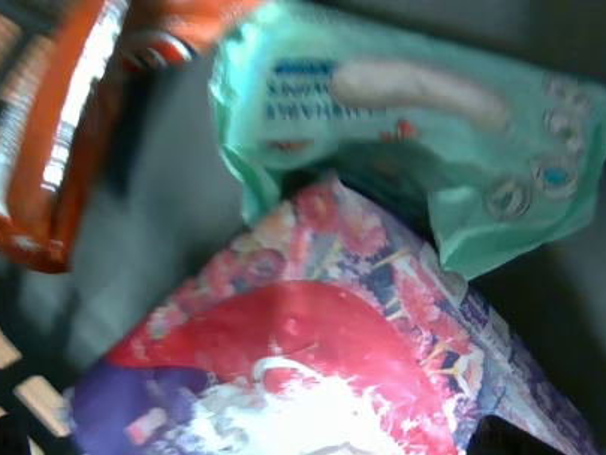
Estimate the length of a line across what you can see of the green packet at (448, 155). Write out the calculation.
Real size: about 11.0 cm
Edges: (211, 95), (595, 193)
Apparent size = sqrt((595 - 211)^2 + (193 - 95)^2) = 396 px
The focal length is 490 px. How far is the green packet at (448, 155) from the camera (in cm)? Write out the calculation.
Distance = focal length * real size / apparent size = 490 * 11.0 / 396 = 13.6 cm
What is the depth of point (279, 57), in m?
0.138
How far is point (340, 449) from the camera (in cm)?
12.9
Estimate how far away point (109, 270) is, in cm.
19.9
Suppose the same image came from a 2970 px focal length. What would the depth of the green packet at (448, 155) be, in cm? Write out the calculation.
Distance = focal length * real size / apparent size = 2970 * 11.0 / 396 = 82.5 cm
